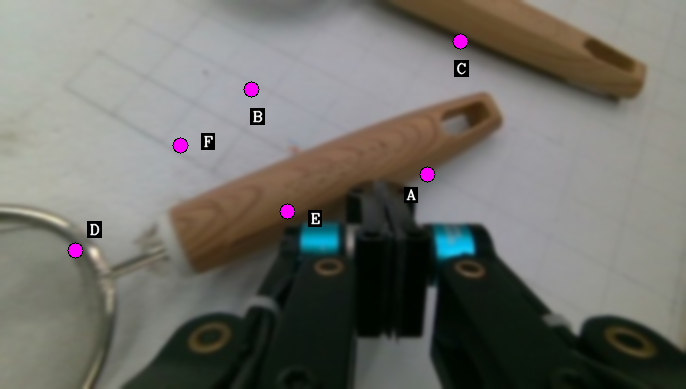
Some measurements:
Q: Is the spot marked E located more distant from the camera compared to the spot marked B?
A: No.
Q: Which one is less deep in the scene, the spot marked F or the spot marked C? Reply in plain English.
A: Of the two, the spot marked F and the spot marked C, the one nearest the camera is the spot marked F.
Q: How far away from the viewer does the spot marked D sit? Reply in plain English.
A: From the lens, the spot marked D is about 11.7 cm away.
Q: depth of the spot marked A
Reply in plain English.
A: The estimated depth of the spot marked A from the camera is 13.4 cm.
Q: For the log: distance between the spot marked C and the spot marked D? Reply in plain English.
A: The 3D distance between the spot marked C and the spot marked D comes to 17.1 cm.
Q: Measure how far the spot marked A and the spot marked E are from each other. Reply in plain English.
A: The distance of the spot marked A from the spot marked E is about 5.8 cm.
